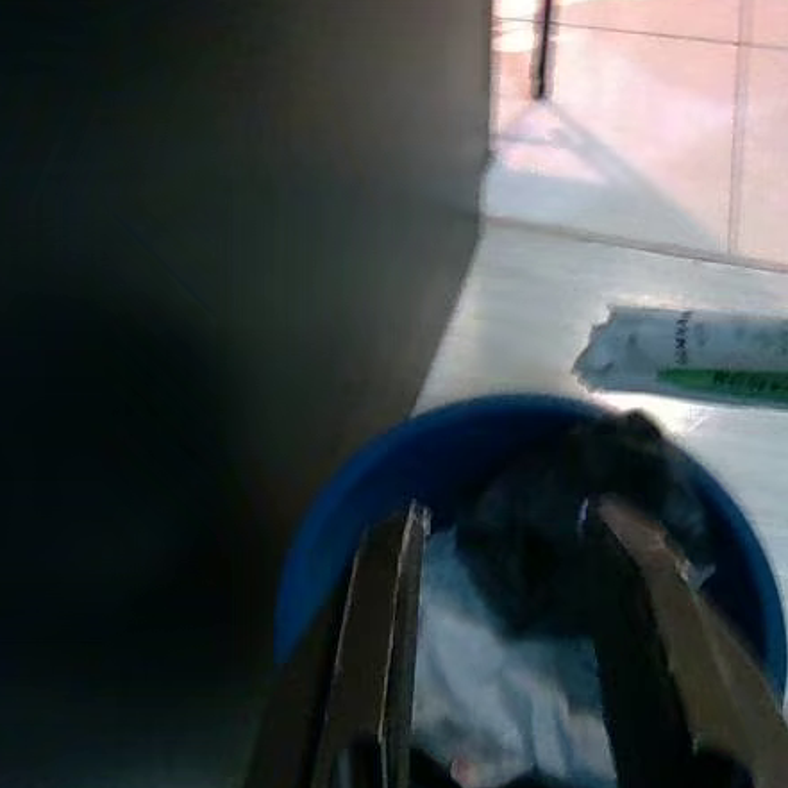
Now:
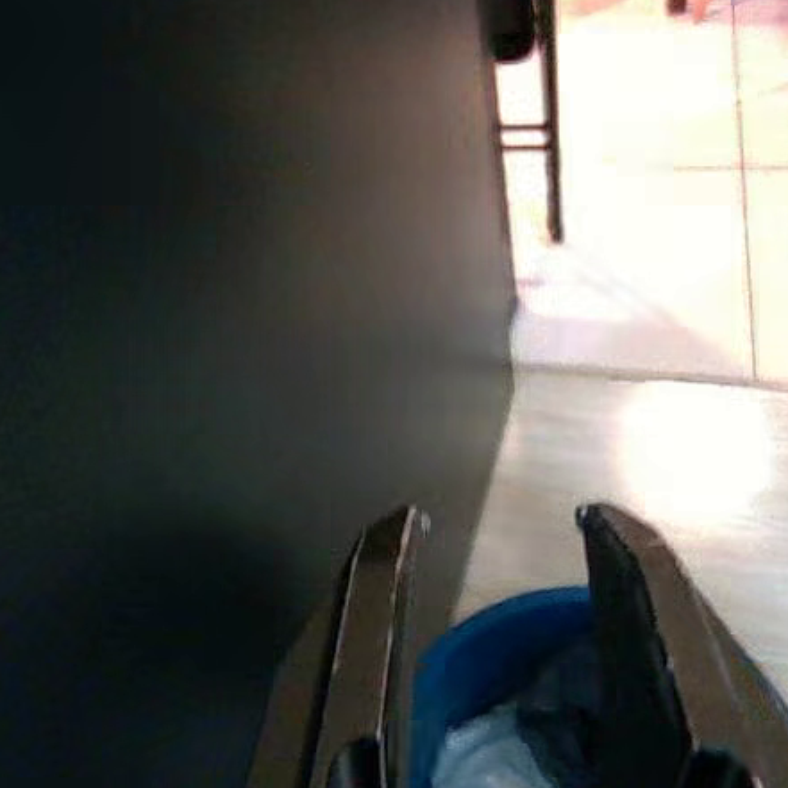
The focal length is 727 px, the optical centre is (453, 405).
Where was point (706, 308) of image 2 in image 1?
[688, 180]
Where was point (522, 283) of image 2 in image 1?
[498, 136]
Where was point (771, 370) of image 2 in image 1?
[747, 249]
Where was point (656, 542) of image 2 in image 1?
on the gripper
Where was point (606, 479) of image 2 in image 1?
[566, 337]
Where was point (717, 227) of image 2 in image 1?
[709, 102]
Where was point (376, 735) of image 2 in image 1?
on the gripper
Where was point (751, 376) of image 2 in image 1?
[726, 252]
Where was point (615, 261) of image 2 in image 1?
[599, 125]
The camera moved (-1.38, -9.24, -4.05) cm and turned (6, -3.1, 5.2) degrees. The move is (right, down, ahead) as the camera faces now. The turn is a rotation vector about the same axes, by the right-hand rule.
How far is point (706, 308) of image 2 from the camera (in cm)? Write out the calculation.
Match in image 1: (688, 180)
Lens distortion: small
Corrected for the turn = (688, 180) rotated by (-6, 3.1, -5.2) degrees = (707, 236)
Disparity in y = 236 - 308 = -72 px
Pixels from centre = 236 - 405 = -169 px
Depth = (focal length · move down - pixels from centre · move ahead) / disparity = (727 · (-9.24) - (-169) · (-4.05)) / (-72) = (-6717.48 - 684.45) / (-72) = -7401.93 / (-72) = 102.8 cm
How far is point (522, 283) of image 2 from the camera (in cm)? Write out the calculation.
Match in image 1: (498, 136)
Lens distortion: small
Corrected for the turn = (498, 136) rotated by (-6, 3.1, -5.2) degrees = (515, 214)
Disparity in y = 214 - 283 = -69 px
Pixels from centre = 214 - 405 = -191 px
Depth = (focal length · move down - pixels from centre · move ahead) / disparity = (727 · (-9.24) - (-191) · (-4.05)) / (-69) = (-6717.48 - 773.55) / (-69) = -7491.03 / (-69) = 108.6 cm
